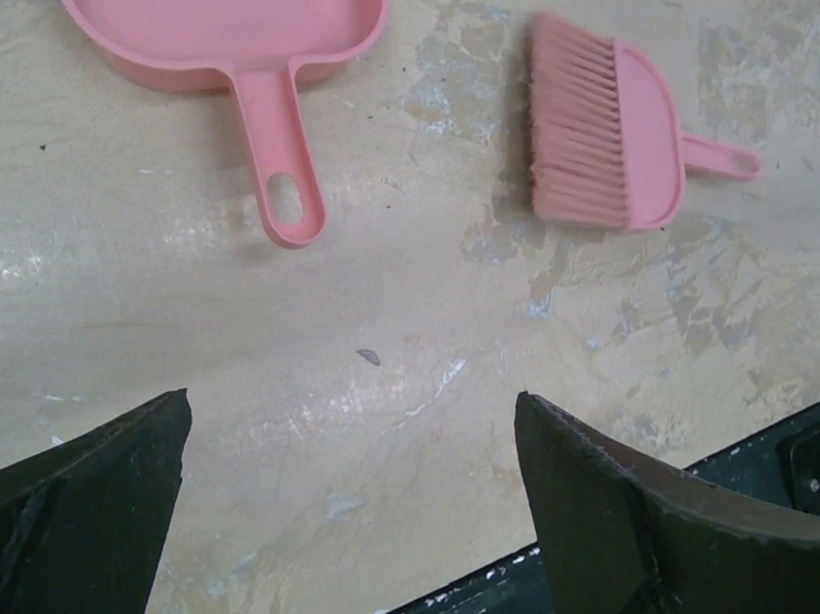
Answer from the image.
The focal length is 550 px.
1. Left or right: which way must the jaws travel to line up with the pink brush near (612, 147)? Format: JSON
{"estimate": "right"}
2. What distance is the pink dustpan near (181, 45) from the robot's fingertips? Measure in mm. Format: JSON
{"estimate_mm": 195}
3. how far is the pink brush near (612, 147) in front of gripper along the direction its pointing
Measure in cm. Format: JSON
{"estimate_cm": 20.1}
